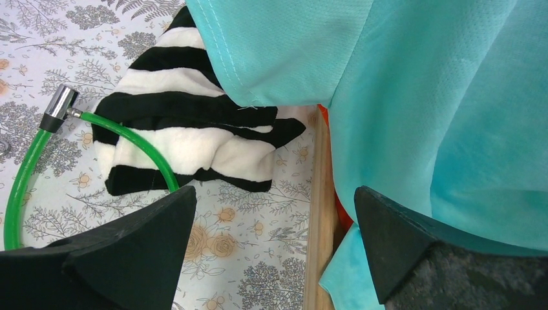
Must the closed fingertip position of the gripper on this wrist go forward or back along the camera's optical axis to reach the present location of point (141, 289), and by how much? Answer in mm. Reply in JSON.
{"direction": "back", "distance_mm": 59}

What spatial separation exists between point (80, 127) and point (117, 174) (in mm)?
104

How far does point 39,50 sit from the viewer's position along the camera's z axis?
40.1 cm

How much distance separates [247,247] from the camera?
35.5cm

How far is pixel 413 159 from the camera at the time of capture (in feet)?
0.530

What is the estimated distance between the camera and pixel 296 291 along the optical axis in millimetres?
346

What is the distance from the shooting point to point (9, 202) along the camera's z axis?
30.7 centimetres

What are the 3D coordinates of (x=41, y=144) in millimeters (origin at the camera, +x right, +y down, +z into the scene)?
(-277, -16, 325)

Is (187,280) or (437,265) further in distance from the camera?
(187,280)

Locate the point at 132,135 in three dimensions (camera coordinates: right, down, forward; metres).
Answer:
(-0.179, -0.028, 0.345)

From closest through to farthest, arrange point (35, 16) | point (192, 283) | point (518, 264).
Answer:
point (518, 264), point (192, 283), point (35, 16)

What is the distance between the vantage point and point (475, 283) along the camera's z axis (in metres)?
0.060

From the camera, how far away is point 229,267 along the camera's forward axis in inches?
13.44

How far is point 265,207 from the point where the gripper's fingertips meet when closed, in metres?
0.236

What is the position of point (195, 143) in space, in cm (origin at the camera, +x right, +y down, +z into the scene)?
(-9.6, -1.7, 33.0)

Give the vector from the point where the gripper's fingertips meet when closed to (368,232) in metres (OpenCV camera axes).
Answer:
(0.043, 0.016, -0.021)

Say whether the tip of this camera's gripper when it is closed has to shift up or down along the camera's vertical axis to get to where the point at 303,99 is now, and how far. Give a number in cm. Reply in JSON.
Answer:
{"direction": "up", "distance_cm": 5.5}

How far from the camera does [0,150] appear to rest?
33.9 centimetres

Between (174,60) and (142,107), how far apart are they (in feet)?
0.267

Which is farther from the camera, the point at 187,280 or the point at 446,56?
the point at 187,280

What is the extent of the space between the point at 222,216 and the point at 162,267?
260 millimetres

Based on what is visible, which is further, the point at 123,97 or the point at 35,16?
the point at 35,16

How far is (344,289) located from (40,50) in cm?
52.1

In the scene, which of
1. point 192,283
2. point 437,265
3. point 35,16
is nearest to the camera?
point 437,265

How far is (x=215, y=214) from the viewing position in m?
0.363

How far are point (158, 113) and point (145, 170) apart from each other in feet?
0.236

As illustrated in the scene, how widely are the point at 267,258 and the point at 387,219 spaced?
0.275m
